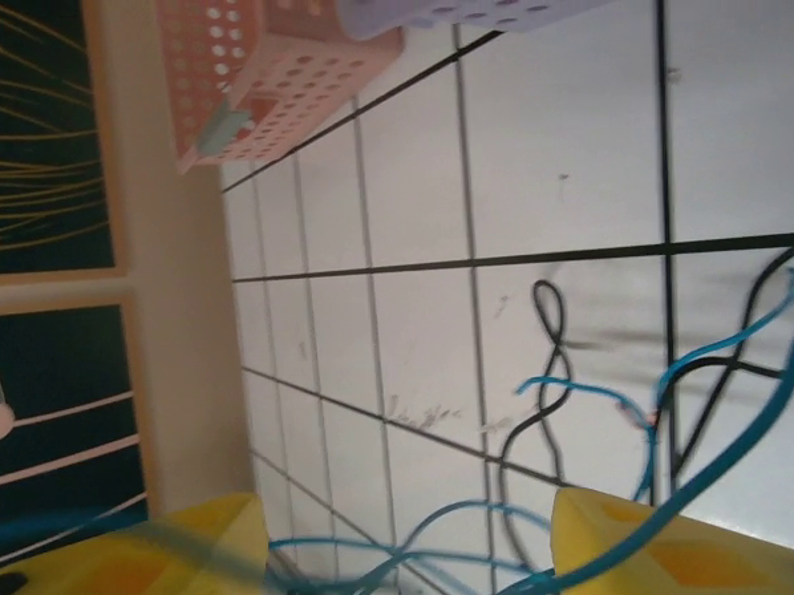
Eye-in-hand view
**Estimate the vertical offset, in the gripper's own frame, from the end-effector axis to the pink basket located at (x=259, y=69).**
Up 2.8 inches

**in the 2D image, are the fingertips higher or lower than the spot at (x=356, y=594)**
Higher

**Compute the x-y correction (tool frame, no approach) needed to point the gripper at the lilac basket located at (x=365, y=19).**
Left 0.5 inches, up 3.4 inches

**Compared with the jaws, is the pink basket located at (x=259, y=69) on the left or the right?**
Left

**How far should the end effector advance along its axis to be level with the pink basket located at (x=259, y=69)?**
8.3 inches

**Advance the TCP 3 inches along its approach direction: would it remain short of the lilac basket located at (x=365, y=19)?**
Yes

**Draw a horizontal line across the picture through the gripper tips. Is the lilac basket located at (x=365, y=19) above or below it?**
Above

